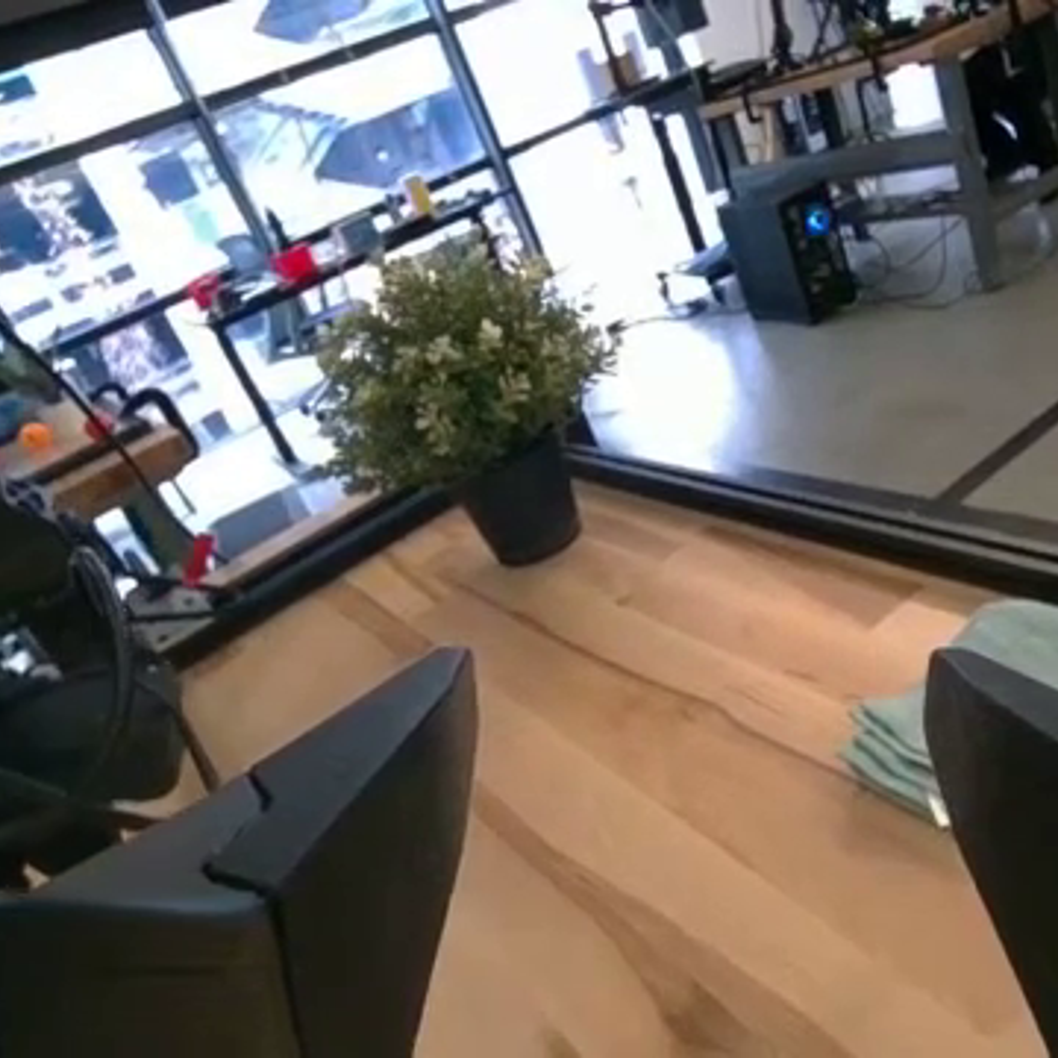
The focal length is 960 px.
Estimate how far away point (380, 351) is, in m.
0.561
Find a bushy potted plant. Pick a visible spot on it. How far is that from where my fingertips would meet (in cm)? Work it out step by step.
Where the fingertips would meet: pixel (732, 693), depth: about 10.9 cm
Bushy potted plant: pixel (459, 362), depth: about 54.3 cm
Forward = object depth - fingertip depth = 54.3 - 10.9 = 43.4 cm
Right of the fingertips: about -11.3 cm
Down from the fingertips: about -11.4 cm
Distance = sqrt(forward^2 + right^2 + down^2) = sqrt(43.4^2 + (-11.3)^2 + (-11.4)^2) = 46.3 cm
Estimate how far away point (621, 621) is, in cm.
54.3
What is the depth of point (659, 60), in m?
3.268
